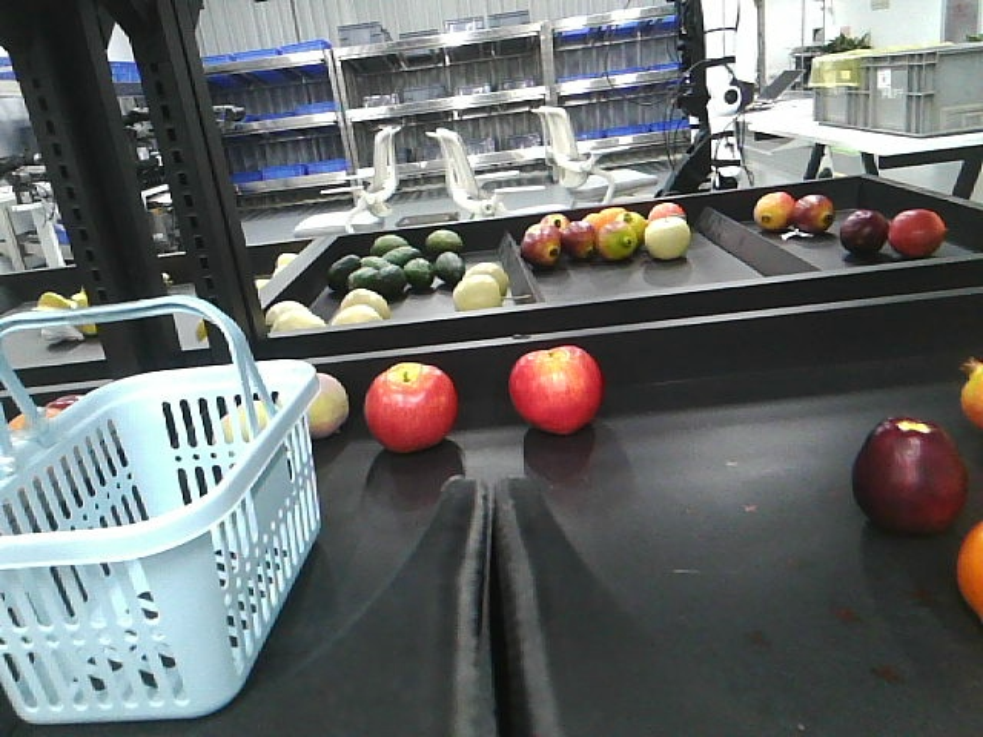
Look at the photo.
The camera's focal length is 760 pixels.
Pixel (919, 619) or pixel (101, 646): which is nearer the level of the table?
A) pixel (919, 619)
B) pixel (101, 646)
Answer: A
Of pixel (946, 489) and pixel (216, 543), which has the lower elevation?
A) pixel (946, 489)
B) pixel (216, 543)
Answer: A
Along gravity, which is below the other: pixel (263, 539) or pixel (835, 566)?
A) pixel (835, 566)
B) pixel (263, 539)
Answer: A
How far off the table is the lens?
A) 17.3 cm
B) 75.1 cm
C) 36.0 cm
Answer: C
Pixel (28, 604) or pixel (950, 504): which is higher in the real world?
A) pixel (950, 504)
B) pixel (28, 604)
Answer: B
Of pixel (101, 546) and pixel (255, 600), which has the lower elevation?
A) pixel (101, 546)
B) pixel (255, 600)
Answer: B
